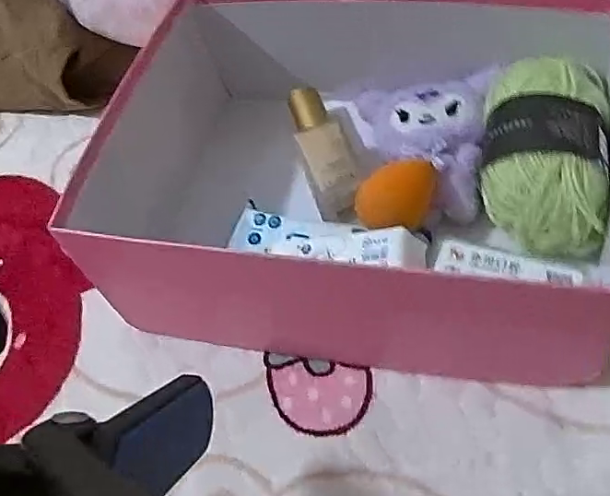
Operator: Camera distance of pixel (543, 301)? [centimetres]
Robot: Its depth is about 28 centimetres.
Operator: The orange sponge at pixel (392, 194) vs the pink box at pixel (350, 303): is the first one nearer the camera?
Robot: no
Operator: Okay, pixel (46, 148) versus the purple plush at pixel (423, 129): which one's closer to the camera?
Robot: The purple plush at pixel (423, 129) is nearer the lens.
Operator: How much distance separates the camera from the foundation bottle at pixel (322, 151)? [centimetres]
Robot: It's roughly 43 centimetres from the lens.
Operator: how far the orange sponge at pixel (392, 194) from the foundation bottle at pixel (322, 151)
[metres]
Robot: I get 0.07 metres.
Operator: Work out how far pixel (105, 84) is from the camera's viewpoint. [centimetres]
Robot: Somewhere near 56 centimetres.
